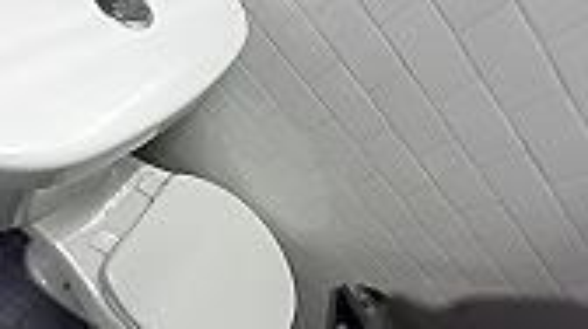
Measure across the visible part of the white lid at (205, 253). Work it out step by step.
Actual size ≈ 38.4 cm
Edges: (117, 253), (281, 253)
Apparent size = 281 - 117 = 164 px
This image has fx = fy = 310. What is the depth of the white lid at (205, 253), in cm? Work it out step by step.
Distance from the camera = focal length × actual size / apparent size = 310 × 38.4 / 164 = 72.6 cm
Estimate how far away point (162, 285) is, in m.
0.610
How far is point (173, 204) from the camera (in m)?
0.684
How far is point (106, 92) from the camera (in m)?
0.269
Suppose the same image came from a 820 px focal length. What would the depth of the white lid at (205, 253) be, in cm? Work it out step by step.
Distance from the camera = focal length × actual size / apparent size = 820 × 38.4 / 164 = 192.0 cm
